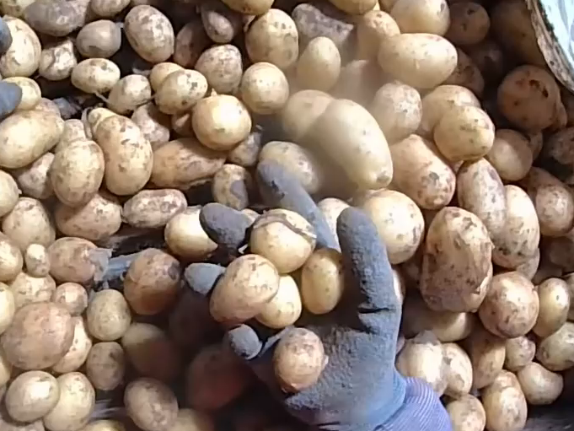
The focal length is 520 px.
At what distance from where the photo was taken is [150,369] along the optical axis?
38.6 centimetres

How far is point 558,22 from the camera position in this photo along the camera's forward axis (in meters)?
0.38

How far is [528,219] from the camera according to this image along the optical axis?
0.37 m

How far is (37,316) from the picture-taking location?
13.29 inches

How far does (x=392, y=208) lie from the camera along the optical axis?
1.118ft

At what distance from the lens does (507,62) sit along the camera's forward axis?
0.40 m

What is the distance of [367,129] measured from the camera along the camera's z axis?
0.35 metres

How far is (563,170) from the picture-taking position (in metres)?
0.40

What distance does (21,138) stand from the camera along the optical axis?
1.114 ft
